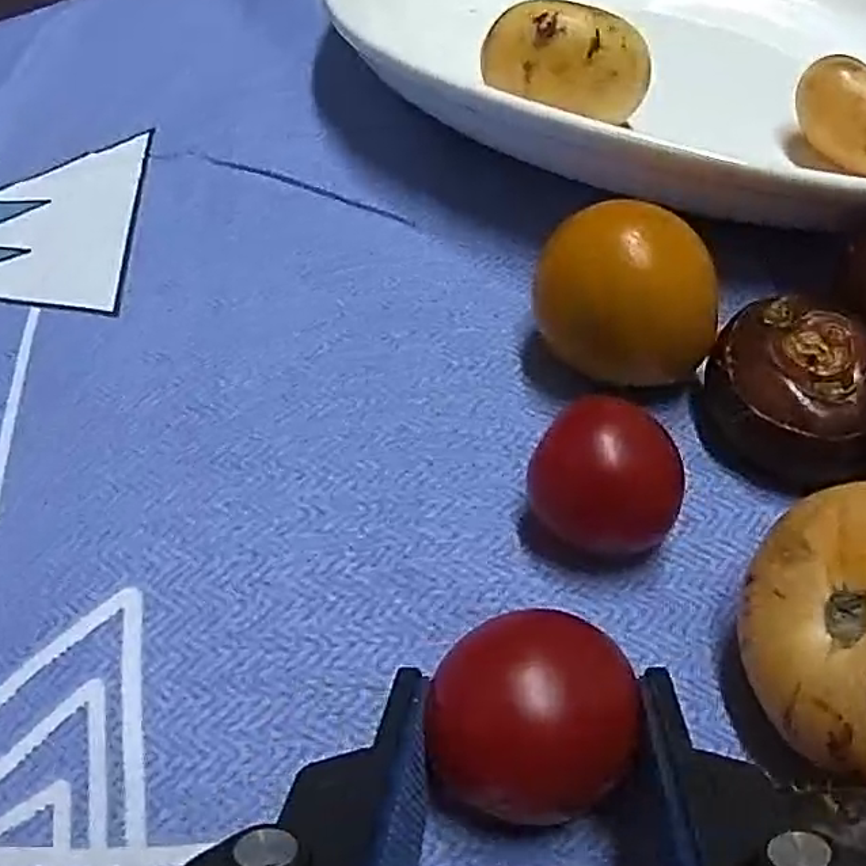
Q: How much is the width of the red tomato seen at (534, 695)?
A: 3.0 cm
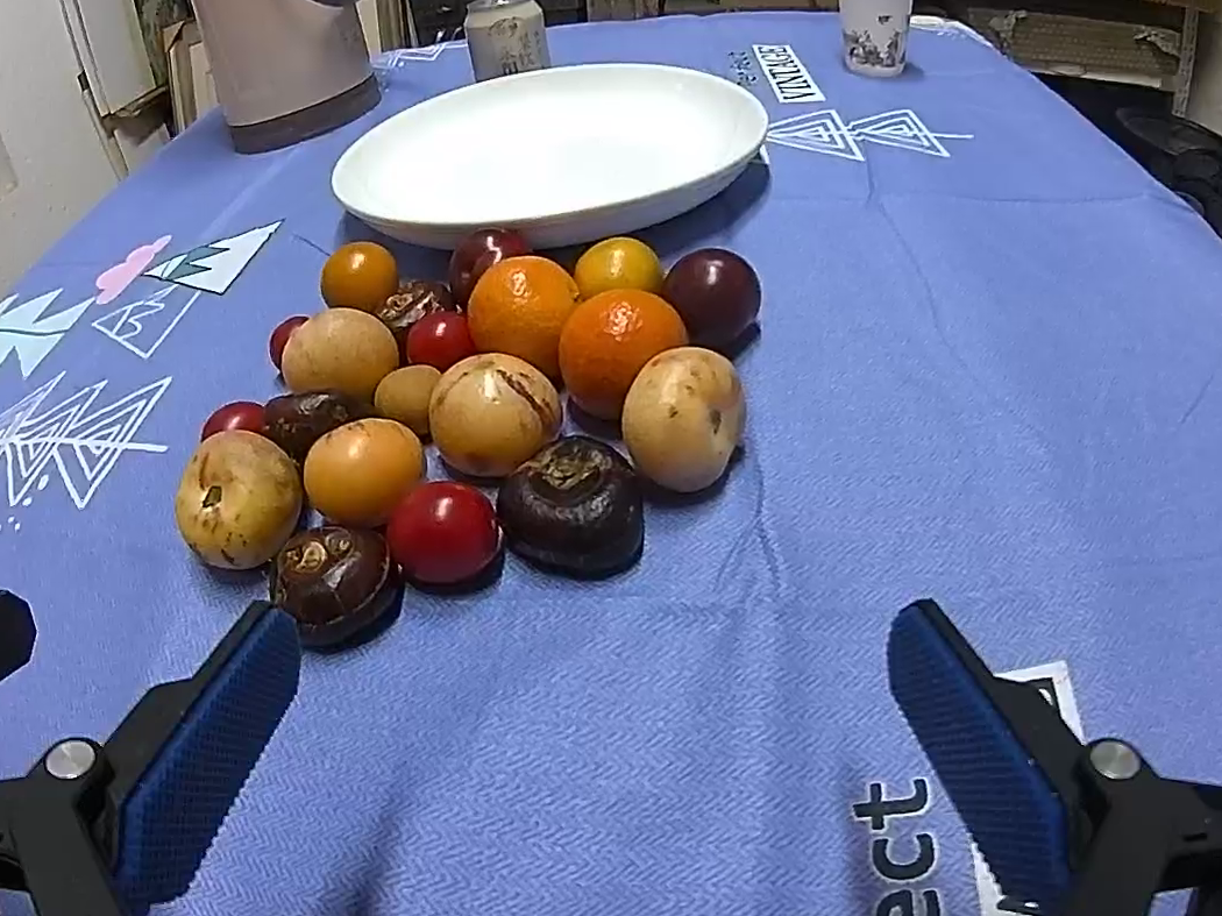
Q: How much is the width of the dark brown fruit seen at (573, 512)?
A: 4.3 cm
